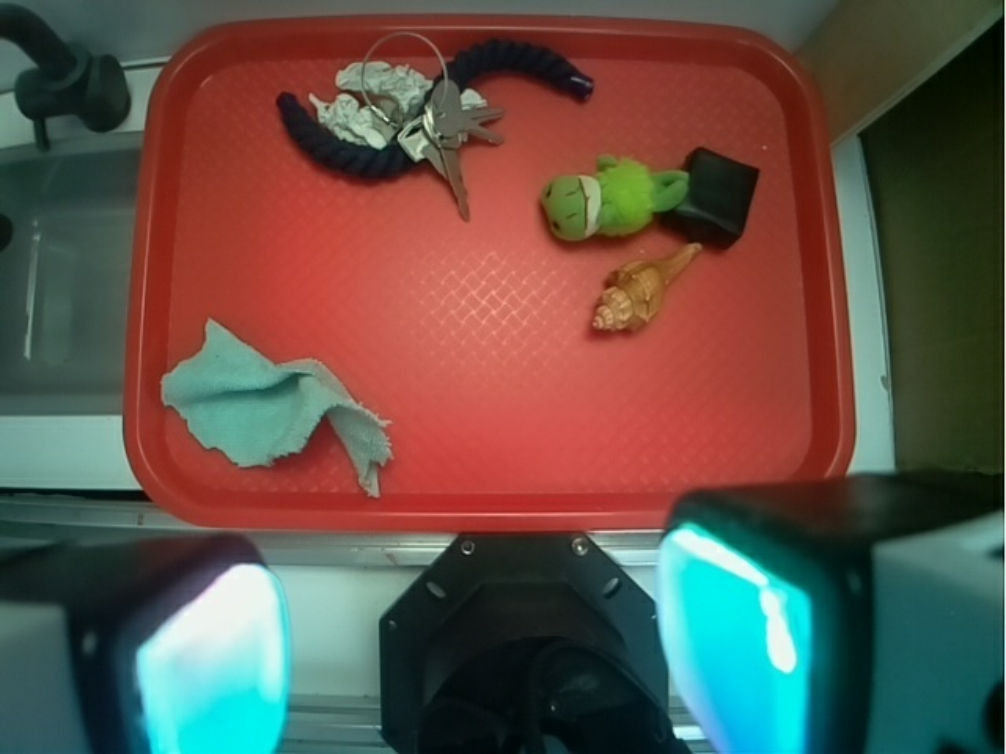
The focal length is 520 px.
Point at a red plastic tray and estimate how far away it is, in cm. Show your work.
Position in the image: (472, 470)
Opposite edges: (132, 274), (841, 274)
Size in pixels = 841 - 132 = 709 px
True size ≈ 41.1 cm
Distance from the camera = focal length × true size / size in pixels = 520 × 41.1 / 709 = 30.1 cm
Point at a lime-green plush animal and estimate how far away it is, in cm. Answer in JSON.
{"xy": [605, 198], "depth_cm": 27.3}
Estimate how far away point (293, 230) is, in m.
0.300
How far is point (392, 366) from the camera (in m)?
0.295
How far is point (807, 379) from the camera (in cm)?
30.0
